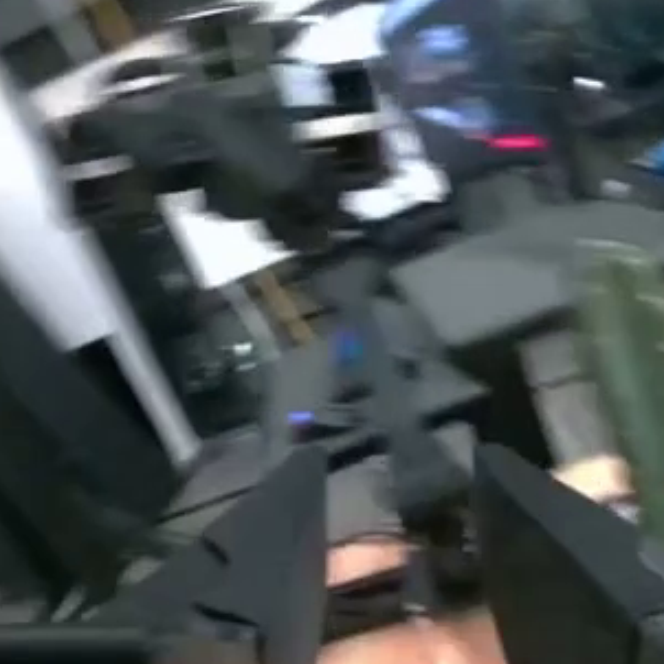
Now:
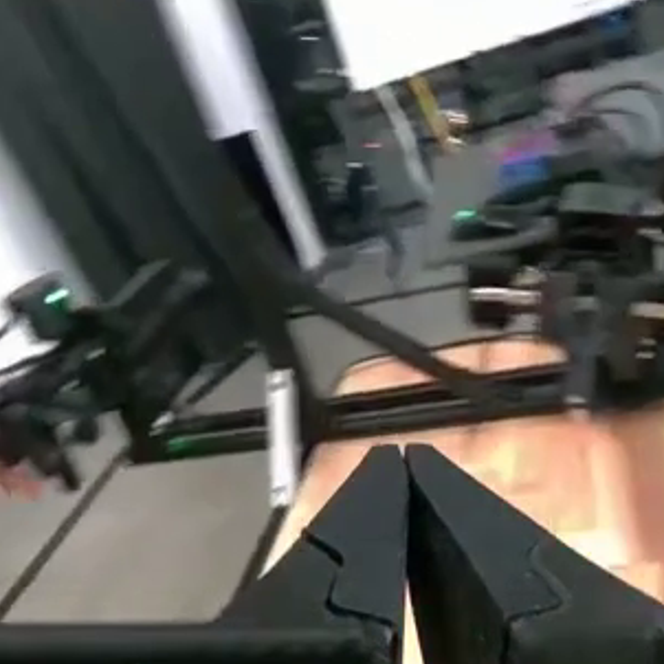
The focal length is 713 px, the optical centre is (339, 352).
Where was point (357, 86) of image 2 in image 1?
[205, 285]
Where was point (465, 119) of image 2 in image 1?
[314, 307]
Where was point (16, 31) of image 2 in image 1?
out of view
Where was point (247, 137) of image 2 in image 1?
[105, 340]
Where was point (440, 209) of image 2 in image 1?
[281, 408]
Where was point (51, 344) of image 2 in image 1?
out of view
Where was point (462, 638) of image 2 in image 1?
on the gripper
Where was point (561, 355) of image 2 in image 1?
[402, 557]
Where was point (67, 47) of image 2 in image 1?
out of view
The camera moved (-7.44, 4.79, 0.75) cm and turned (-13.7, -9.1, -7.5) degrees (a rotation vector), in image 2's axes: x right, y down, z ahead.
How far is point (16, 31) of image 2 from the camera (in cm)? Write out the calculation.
In image 1: out of view, so can't triangulate
Depth by eye ≈ 275.9 cm
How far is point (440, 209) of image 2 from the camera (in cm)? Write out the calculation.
In image 1: (281, 408)
Lens distortion: small
With the camera's turn undone = (281, 408) rotated by (13.7, 9.1, 7.5) degrees = (399, 236)
Parallax in x = 399 − 440 = -41 px
Pixels from centre = 399 − 339 = 60 px
Depth = (focal length × move right − pixels from centre × move ahead) ÷ parallax = (713 × (-7.44) − 60 × 0.75) ÷ (-41) = (-5304.72 − 45) ÷ (-41) = -5349.72 ÷ (-41) = 130.5 cm
